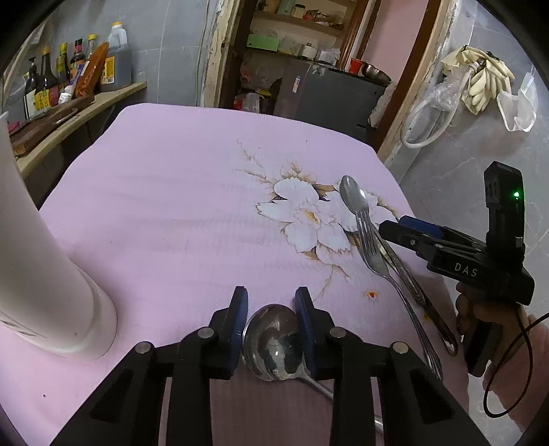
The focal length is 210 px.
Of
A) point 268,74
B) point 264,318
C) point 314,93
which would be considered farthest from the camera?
point 268,74

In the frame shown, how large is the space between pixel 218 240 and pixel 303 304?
0.084 metres

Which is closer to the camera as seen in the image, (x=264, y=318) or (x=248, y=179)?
(x=264, y=318)

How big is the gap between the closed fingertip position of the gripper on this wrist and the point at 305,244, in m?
0.059

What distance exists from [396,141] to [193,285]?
0.869 meters

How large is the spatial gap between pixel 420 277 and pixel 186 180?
0.851 ft

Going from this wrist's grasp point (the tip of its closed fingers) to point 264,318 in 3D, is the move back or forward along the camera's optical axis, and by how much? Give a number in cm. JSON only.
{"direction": "back", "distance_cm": 3.4}

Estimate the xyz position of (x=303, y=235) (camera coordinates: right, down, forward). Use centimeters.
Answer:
(2.8, -0.3, 17.9)

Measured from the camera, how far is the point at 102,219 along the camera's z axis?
13.9cm

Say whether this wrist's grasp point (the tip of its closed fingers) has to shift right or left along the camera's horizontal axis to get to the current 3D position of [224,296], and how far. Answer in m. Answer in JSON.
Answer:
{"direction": "left", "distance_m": 0.030}

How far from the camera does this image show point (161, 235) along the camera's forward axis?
0.146m

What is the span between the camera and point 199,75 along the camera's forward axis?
483 millimetres

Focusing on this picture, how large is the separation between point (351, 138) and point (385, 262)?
0.275m

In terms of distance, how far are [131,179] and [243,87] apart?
1649mm

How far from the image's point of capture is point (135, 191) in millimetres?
166

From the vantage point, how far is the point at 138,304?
0.110 metres

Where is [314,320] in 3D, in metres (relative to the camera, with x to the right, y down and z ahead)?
(0.019, 0.036, 0.088)

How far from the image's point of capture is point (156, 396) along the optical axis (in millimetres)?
50

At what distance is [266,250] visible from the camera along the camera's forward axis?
0.525ft

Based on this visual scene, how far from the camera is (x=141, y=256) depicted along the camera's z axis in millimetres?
131

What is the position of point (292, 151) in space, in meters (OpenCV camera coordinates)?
(0.029, -0.120, 0.271)

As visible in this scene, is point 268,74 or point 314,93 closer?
point 314,93

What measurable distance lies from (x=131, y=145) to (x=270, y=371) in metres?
0.280

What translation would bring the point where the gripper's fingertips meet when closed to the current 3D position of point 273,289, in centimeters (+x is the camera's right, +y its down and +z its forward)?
(0.2, -0.1, 0.9)

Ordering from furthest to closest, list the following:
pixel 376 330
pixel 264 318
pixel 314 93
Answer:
1. pixel 314 93
2. pixel 376 330
3. pixel 264 318

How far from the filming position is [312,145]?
294 millimetres

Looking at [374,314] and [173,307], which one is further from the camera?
[374,314]
